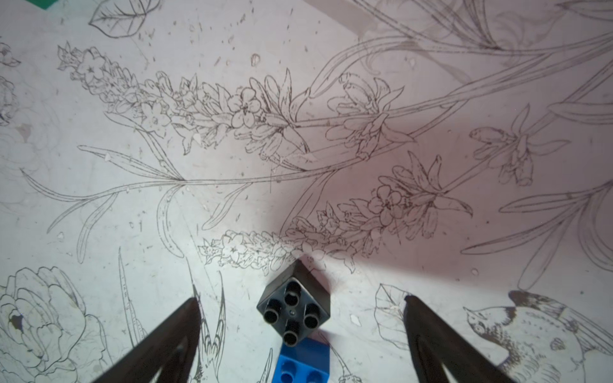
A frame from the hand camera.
finger alignment to the blue brick at (304, 364) - right by 0 centimetres, down by 6 centimetres
jaw alignment to the black brick at (293, 311) - left by 1 centimetre, down by 3 centimetres
depth at the blue brick at (304, 364) - 13 centimetres
